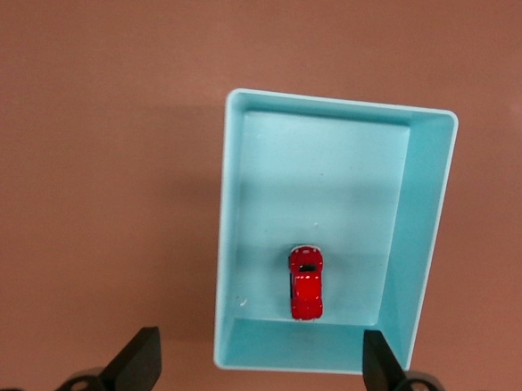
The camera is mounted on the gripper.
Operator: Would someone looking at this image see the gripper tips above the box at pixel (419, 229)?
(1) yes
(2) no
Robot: 2
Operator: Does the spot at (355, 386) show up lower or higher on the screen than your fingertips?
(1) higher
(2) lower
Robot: 2
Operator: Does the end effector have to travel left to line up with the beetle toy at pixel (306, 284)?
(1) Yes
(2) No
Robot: 2
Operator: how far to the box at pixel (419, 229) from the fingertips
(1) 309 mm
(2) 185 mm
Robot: 1
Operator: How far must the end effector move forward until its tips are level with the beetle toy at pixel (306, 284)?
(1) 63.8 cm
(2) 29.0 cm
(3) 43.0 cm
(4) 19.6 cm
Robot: 2
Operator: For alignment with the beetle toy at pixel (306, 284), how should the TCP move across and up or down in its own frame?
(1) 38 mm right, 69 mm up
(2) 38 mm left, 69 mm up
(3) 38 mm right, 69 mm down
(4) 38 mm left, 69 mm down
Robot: 3
